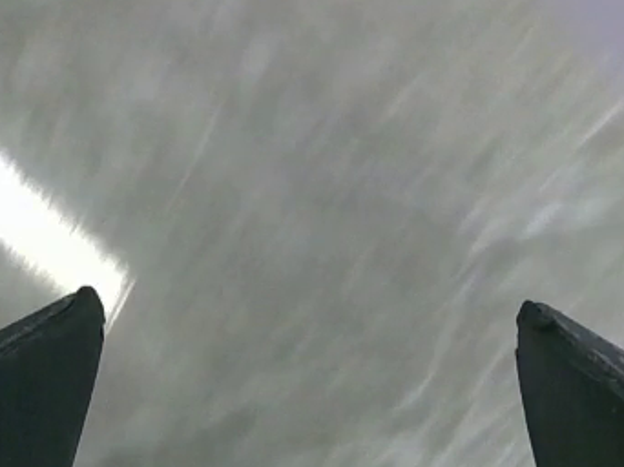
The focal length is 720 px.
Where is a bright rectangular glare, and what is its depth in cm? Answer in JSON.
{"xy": [0, 197], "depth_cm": 34.1}
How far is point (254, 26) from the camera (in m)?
0.403
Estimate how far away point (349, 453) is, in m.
0.391
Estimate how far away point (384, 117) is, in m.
0.427
